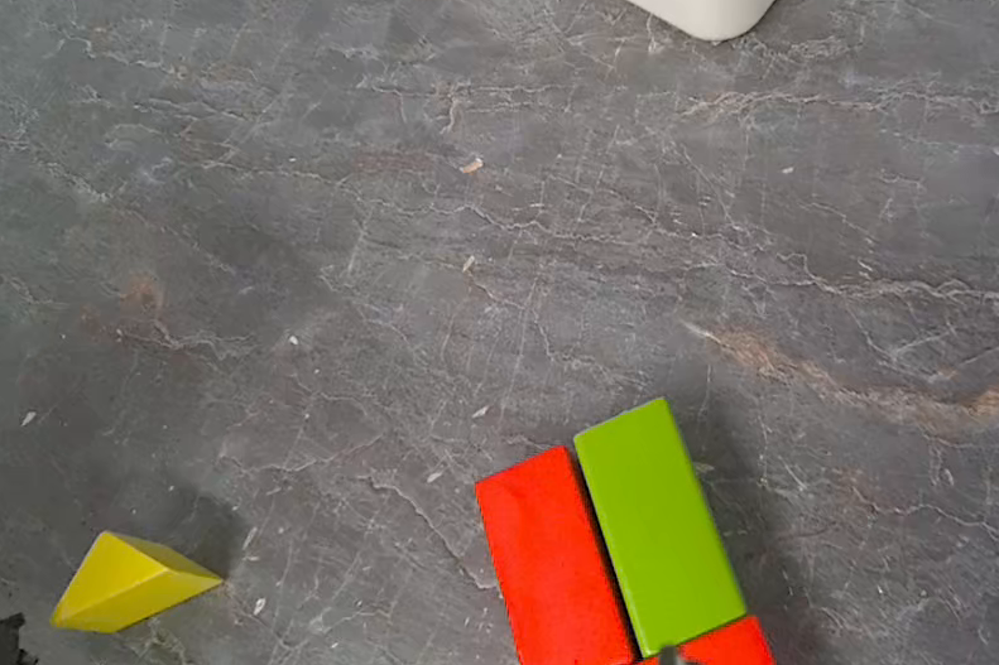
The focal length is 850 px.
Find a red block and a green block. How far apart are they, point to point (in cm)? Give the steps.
Red block: at (538, 517), depth ~ 24.4 cm
Green block: at (673, 569), depth ~ 23.1 cm
Difference in the image plane ~ 3.9 cm
Depth difference = 24.4 - 23.1 = 1.3 cm
Straight-line distance = sqrt(difference in the image plane**2 + depth difference**2) = sqrt(3.9**2 + 1.3**2) = 4.1 cm
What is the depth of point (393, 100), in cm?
35.6
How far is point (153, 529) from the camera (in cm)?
29.6
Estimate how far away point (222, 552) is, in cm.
28.8
